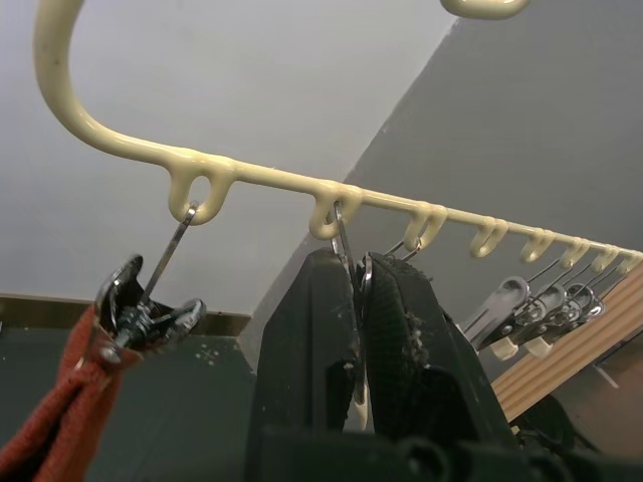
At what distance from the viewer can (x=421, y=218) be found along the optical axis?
15.8 centimetres

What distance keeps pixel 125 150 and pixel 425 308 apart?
0.090 meters

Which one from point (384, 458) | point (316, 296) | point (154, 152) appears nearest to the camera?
point (384, 458)

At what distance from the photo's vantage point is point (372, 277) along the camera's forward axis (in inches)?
3.44

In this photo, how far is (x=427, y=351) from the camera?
6.5 centimetres

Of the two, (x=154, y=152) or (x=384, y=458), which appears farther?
(x=154, y=152)

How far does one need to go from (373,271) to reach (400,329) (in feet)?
0.069

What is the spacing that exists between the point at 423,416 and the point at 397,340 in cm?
1.3

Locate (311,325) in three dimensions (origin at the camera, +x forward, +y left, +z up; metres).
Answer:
(0.066, 0.001, -0.014)

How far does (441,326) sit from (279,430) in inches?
1.32

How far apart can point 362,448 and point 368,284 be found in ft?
0.131

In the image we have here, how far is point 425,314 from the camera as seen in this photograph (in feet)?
0.235

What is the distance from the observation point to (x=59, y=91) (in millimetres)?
105

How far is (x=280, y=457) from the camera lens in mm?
48

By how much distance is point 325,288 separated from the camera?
7.6cm

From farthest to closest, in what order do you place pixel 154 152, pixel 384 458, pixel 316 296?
1. pixel 154 152
2. pixel 316 296
3. pixel 384 458

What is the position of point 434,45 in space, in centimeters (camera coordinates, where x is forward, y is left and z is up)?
(91.9, -26.8, 46.0)

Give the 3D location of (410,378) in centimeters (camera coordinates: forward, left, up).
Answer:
(6.3, -1.4, -2.1)

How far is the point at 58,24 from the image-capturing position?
96 millimetres

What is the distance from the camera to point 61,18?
0.095 m

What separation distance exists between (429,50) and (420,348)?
3.284 ft

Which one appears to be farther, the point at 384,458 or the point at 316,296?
the point at 316,296
